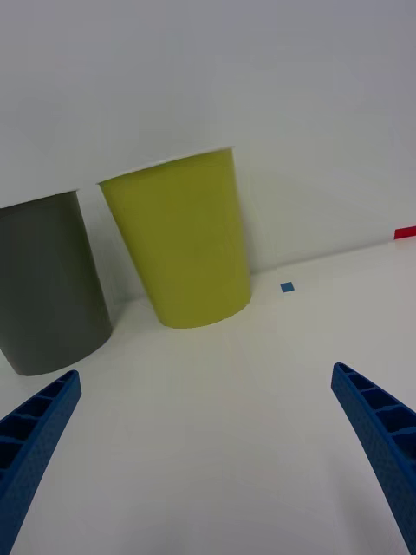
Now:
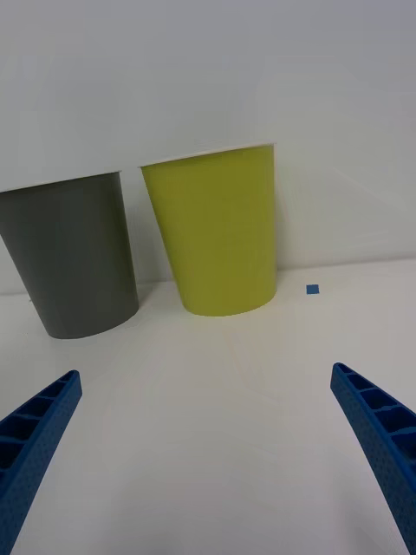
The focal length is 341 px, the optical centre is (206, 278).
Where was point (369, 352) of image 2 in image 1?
[355, 341]
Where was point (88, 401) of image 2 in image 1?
[72, 438]
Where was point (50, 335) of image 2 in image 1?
[19, 373]
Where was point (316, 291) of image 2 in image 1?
[291, 289]
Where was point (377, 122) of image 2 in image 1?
[325, 119]
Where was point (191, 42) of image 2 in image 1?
[135, 55]
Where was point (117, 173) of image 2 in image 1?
[74, 192]
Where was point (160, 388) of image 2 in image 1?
[149, 411]
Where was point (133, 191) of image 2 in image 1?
[92, 210]
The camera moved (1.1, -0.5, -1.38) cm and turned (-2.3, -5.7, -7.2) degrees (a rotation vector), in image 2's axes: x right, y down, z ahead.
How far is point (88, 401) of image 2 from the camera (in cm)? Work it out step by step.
Match in image 1: (72, 438)
Lens distortion: small
Corrected for the turn = (72, 438) rotated by (2.3, 5.7, 7.2) degrees = (95, 401)
Parallax in x = 95 - 88 = 7 px, too small to triangulate
Estimated depth ≈ 36.3 cm
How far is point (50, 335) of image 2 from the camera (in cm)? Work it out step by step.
Match in image 1: (19, 373)
Lens distortion: small
Corrected for the turn = (19, 373) rotated by (2.3, 5.7, 7.2) degrees = (53, 334)
Parallax in x = 53 - 50 = 3 px, too small to triangulate
Estimated depth ≈ 54.1 cm
